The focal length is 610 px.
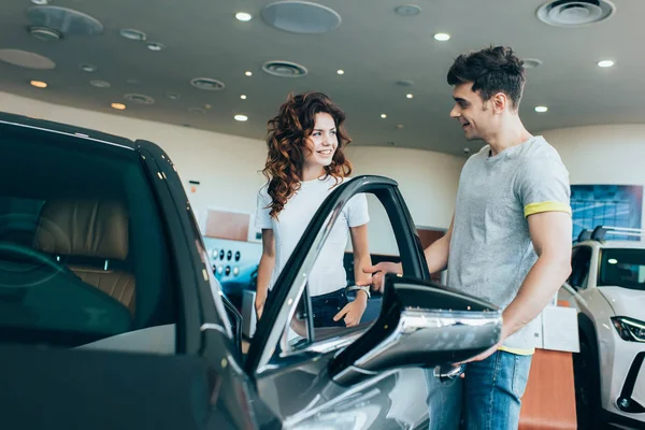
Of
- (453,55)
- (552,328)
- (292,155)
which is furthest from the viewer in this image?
(453,55)

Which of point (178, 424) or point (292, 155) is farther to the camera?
point (292, 155)

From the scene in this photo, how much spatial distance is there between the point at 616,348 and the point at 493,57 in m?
2.79

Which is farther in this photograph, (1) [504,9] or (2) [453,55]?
(2) [453,55]

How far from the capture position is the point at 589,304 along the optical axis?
4.35 m

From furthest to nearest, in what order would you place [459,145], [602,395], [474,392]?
[459,145]
[602,395]
[474,392]

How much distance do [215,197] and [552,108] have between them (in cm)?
863

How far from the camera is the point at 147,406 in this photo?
61 centimetres

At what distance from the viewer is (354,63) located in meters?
9.29

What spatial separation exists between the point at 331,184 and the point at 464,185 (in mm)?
481

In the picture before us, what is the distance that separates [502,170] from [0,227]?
1354 millimetres

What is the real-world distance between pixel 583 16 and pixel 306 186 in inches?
239

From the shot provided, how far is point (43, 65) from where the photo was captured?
416 inches

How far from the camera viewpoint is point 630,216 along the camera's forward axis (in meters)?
11.5

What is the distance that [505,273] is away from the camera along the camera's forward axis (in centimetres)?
178

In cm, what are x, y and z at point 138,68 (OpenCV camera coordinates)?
(-313, -249, 1028)

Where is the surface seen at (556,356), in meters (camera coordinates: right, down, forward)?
(1.35, 0.82, 3.51)

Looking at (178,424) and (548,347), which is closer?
(178,424)

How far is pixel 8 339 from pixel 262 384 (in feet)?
1.26

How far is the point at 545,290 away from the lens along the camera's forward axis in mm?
1567

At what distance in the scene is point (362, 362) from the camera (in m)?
0.85

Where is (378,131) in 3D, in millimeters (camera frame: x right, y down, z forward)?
(1311, -1935, 14055)

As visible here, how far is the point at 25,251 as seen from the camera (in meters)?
1.08
